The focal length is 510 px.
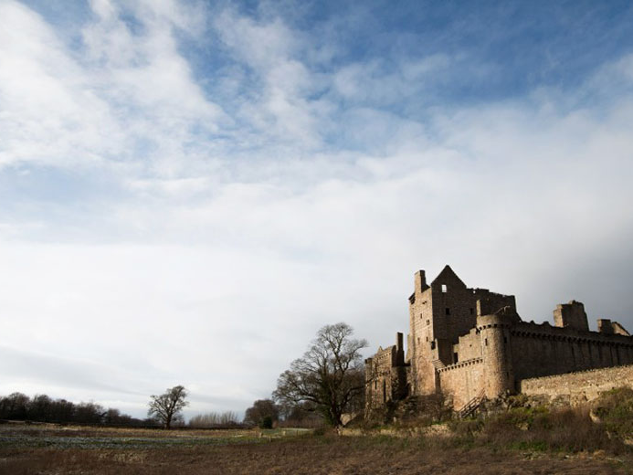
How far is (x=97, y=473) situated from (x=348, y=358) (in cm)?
3546

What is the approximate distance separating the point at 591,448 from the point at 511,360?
1617 centimetres

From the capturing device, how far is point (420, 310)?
2202 inches

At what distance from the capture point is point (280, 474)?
26434 mm

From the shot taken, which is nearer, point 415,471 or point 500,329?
point 415,471

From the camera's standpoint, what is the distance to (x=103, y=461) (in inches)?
1230

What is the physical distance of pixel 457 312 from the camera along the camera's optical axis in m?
54.5

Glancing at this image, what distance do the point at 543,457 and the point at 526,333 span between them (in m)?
19.5

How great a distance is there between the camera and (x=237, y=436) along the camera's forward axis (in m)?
66.4

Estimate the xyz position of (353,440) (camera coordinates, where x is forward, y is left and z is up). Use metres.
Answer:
(44.29, -3.16, -17.61)

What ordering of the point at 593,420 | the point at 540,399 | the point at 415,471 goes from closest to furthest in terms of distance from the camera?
the point at 415,471
the point at 593,420
the point at 540,399

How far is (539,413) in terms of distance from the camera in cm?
3575

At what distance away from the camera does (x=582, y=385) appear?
35.6 m

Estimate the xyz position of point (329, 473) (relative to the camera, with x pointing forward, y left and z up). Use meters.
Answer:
(26.29, -0.66, -12.15)

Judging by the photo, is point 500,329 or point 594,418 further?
point 500,329

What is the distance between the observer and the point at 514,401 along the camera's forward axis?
39.4 meters

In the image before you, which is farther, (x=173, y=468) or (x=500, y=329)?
(x=500, y=329)

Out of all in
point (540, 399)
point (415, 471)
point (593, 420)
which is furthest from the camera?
point (540, 399)

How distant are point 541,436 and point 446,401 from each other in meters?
18.6

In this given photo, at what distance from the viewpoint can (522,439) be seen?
30.7 metres

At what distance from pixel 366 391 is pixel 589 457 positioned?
38578 mm

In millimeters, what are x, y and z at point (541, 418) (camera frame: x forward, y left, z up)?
(34117, -14942, -12080)

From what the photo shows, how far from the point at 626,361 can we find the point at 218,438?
44.8 meters
